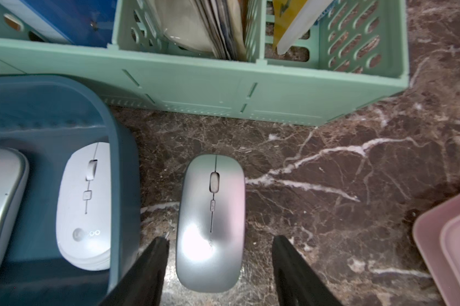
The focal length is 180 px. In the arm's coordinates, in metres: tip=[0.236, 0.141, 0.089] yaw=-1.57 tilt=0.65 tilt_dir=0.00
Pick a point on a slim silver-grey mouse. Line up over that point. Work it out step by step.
Slim silver-grey mouse: at (211, 227)
Going straight down, the gripper lands at: (218, 222)
Gap right in the picture: about -0.006 m
Gap up in the picture: about -0.003 m
Picture right, in the arm's axes = (cos(yaw), sin(yaw)) = (cos(-1.57), sin(-1.57)) = (0.001, -1.000)
Picture up, in the arm's axes = (-sin(yaw), cos(yaw)) = (1.000, 0.001)
Move = gap right * picture right + gap up * picture up = -0.006 * (0.001, -1.000) + (-0.003) * (1.000, 0.001) = (-0.003, 0.006) m
Goal = tip + move = (0.236, 0.141) + (-0.003, 0.006) = (0.233, 0.147) m
Distance to move = sqrt((-0.003)^2 + 0.006^2) = 0.007 m
Already lined up (within 0.02 m)? 0.007 < 0.02, so yes
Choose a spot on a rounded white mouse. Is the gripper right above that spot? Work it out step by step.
Rounded white mouse: at (83, 218)
Going straight down, the gripper lands at: (218, 222)
Gap right in the picture: about -0.103 m
Gap up in the picture: about 0.005 m
Picture right, in the arm's axes = (cos(yaw), sin(yaw)) = (cos(-1.57), sin(-1.57)) = (0.001, -1.000)
Picture up, in the arm's axes = (-sin(yaw), cos(yaw)) = (1.000, 0.001)
Move = gap right * picture right + gap up * picture up = -0.103 * (0.001, -1.000) + 0.005 * (1.000, 0.001) = (0.005, 0.103) m
Goal = tip + move = (0.236, 0.141) + (0.005, 0.103) = (0.241, 0.244) m
Distance to move = sqrt(0.005^2 + 0.103^2) = 0.103 m
Lined up (within 0.02 m)? 0.103 >= 0.02, so no
